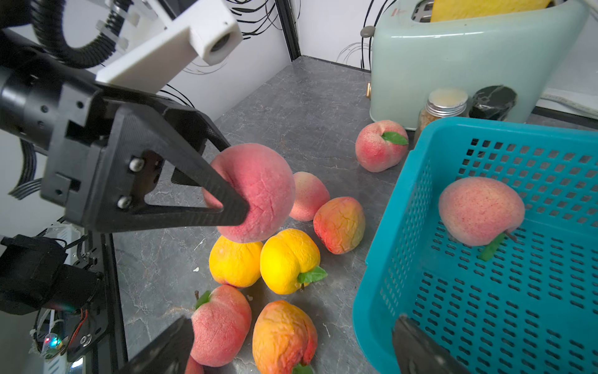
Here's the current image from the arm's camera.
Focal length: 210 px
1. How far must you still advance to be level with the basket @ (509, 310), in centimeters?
Roughly 8.1 centimeters.
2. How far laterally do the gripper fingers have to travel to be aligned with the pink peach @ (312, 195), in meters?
Maybe 0.026 meters right.
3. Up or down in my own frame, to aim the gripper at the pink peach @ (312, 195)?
Go down.
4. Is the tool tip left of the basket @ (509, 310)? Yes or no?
yes
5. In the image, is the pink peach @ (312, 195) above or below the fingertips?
In the image, the pink peach @ (312, 195) is above the fingertips.
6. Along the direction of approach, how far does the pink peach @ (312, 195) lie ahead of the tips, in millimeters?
204 millimeters.
